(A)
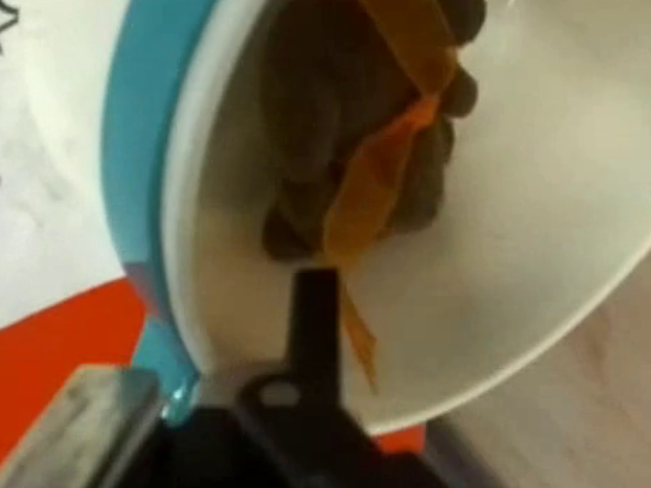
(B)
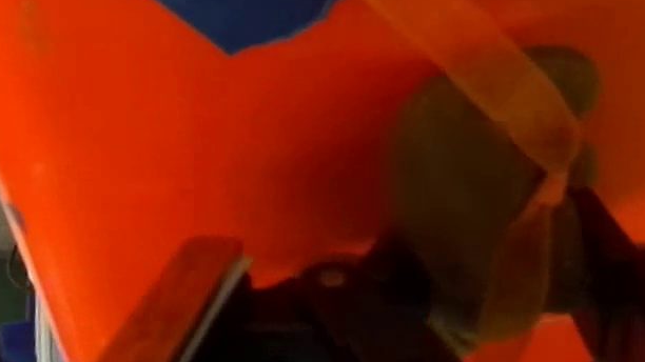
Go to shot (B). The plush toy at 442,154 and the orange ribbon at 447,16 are 2.6 cm apart.
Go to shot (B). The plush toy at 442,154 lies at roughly 14.3 cm from the camera.
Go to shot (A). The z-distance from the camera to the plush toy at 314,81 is 17.2 cm.
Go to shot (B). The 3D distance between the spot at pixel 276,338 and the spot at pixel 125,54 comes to 5.2 cm.
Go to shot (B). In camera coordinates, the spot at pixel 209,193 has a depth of 14.8 cm.
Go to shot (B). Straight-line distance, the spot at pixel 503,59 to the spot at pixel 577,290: 4.3 cm.
